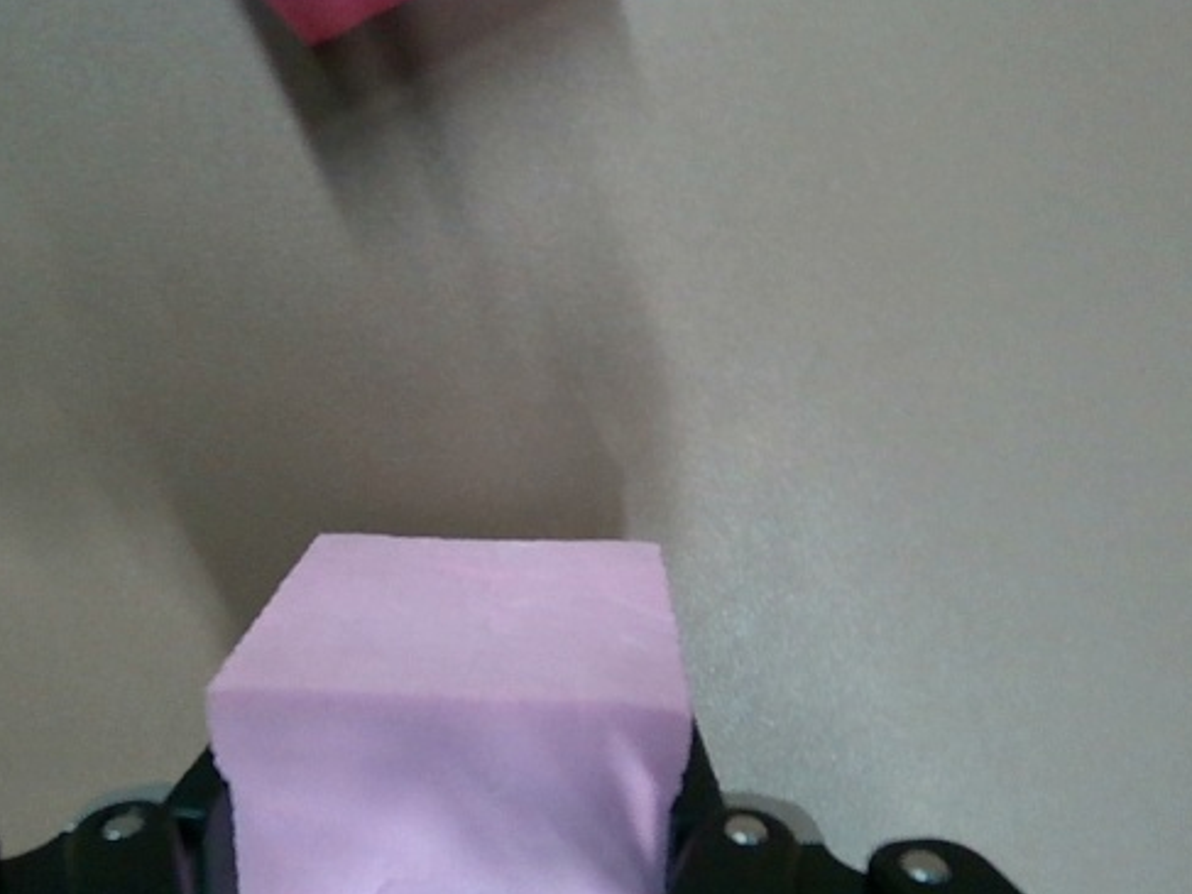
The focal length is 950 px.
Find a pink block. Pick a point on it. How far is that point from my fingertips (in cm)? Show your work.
Where the fingertips would meet: at (467, 768), depth ≈ 16.4 cm
Pink block: at (451, 723), depth ≈ 11.9 cm
Ahead = object depth − fingertip depth = 11.9 − 16.4 = -4.5 cm
Right of the fingertips ≈ 0.1 cm
Down from the fingertips ≈ -2.3 cm
Total distance = √(ahead² + right² + down²) = √((-4.5)² + 0.1² + (-2.3)²) = 5.1 cm
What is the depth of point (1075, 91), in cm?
17.5
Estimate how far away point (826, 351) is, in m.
0.182
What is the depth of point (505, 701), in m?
0.119
